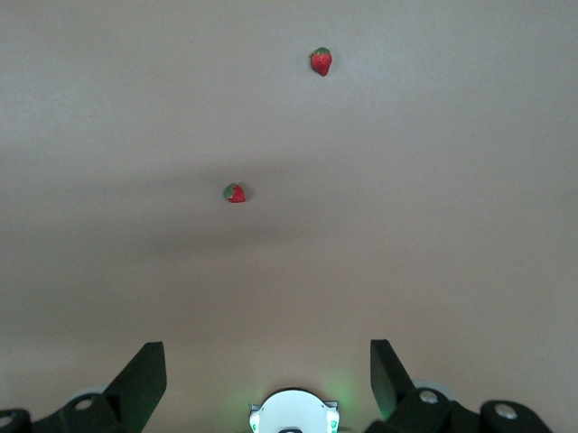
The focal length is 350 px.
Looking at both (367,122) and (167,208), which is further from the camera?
(167,208)

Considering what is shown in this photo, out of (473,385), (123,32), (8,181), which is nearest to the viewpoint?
(123,32)

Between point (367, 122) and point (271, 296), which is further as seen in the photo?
point (271, 296)

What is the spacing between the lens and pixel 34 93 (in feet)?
1.90

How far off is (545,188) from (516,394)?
440 mm

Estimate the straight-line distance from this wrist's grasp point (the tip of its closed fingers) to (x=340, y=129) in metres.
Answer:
0.47

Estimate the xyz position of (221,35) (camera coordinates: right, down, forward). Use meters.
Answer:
(-0.109, -0.286, 0.545)

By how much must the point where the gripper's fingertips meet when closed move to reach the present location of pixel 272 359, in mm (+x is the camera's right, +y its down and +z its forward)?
(-28, 231, 552)

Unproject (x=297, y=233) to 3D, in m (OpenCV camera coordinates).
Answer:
(0.011, 0.028, 0.639)

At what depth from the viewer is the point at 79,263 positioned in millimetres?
662

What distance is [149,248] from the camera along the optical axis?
652mm

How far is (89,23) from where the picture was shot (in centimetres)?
54.5

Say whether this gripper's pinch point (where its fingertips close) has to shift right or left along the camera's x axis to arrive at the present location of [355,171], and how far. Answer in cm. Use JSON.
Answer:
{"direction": "right", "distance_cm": 12.1}

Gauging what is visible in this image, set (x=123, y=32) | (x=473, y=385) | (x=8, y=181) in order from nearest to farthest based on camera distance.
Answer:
(x=123, y=32) → (x=8, y=181) → (x=473, y=385)

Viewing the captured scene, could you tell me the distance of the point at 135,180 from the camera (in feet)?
2.02

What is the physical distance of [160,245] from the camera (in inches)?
25.56

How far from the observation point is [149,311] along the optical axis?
686 mm

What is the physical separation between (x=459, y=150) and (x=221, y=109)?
402mm

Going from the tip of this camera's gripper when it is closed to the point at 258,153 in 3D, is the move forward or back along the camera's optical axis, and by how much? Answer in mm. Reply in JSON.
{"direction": "forward", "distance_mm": 435}

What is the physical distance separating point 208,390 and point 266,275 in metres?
0.30

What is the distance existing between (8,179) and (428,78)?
29.25 inches

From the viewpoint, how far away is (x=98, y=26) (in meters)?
0.55

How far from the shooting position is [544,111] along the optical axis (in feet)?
1.83

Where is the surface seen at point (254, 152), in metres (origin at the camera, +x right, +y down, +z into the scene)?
(-0.063, -0.111, 0.599)

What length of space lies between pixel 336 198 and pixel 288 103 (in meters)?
0.18

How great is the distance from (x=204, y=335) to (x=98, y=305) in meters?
0.21

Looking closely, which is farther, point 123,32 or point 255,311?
point 255,311
